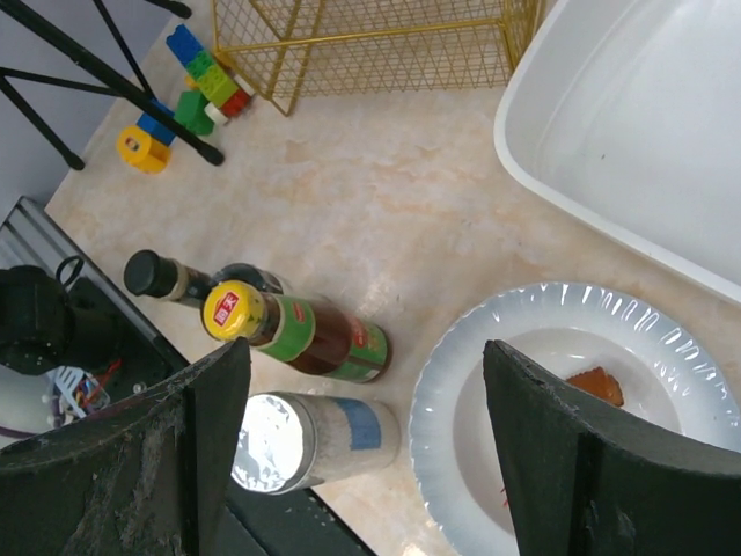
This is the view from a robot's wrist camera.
[request] To slide the silver-lidded jar seen at x=315, y=439 away from the black-lidded jar seen at x=159, y=278, which way do I push it, left or right, from the camera's view? Return JSON.
[reply] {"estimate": "right"}
[request] If the arm must stay on the far side of the silver-lidded jar seen at x=315, y=439 from the black-lidded jar seen at x=159, y=278, which side of the silver-lidded jar seen at x=315, y=439 should it be on, right or left? Return JSON.
[reply] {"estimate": "right"}
[request] If the left and right halves of the photo were swapped, would the part of the plate seen at x=581, y=327 end up in the left half? Return JSON.
[reply] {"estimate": "yes"}
